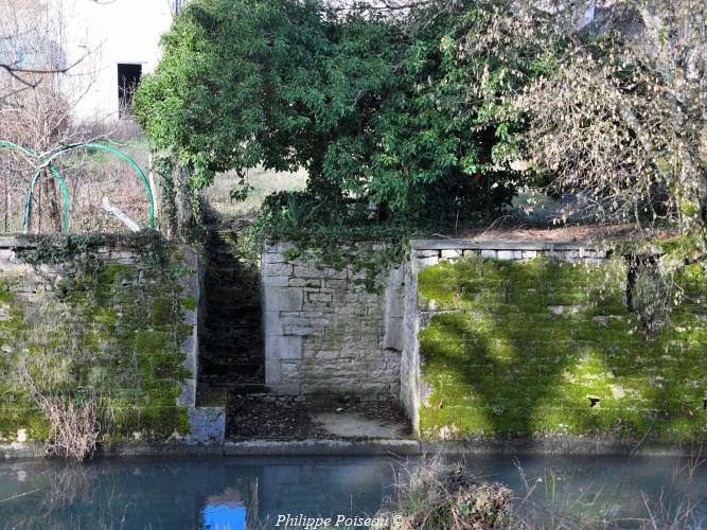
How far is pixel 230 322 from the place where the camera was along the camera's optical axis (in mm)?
10826

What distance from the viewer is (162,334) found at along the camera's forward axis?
8.34 meters

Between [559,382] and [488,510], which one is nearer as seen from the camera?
[488,510]

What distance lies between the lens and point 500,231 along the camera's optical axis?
32.1ft

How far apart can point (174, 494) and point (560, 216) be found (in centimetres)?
723

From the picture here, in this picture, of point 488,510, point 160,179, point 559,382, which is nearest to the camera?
point 488,510

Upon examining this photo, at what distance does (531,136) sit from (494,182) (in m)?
1.83

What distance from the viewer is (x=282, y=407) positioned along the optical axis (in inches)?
371

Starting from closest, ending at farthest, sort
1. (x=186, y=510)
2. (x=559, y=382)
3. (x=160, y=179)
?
(x=186, y=510)
(x=559, y=382)
(x=160, y=179)

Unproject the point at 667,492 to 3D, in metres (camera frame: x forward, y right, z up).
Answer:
(7.34, 3.11, -2.26)

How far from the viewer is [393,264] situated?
946 cm

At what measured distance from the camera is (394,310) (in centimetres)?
947

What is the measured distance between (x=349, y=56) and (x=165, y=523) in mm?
6104

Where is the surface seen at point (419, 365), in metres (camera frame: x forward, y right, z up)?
(8.46, 0.76, -1.15)

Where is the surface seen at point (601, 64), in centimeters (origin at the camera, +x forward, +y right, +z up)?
(922, 310, 251)

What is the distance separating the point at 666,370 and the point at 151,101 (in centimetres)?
726

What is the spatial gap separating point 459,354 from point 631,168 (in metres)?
3.19

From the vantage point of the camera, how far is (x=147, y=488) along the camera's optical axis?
295 inches

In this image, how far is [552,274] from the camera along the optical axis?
28.1 ft

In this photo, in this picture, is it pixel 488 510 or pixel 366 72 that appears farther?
pixel 366 72

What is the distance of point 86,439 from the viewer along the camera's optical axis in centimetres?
784

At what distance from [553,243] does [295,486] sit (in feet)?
13.1

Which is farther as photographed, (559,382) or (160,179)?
(160,179)
